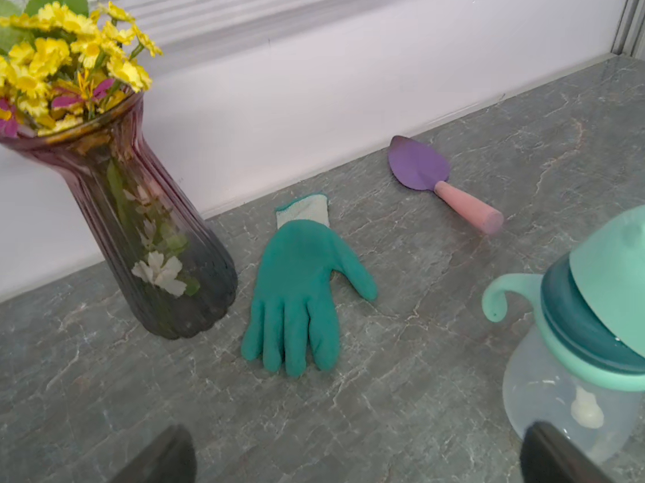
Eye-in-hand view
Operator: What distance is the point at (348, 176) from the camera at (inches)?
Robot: It's 20.4 in away.
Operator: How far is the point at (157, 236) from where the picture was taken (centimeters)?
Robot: Maybe 32.8 cm.
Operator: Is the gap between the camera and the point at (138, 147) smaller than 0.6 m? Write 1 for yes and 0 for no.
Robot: 1
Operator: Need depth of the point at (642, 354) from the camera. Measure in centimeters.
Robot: Maybe 16.5 cm.
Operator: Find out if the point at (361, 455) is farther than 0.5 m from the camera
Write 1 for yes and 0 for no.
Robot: 0
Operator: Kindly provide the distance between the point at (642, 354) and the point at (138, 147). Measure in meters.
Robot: About 0.330 m, straight-line.
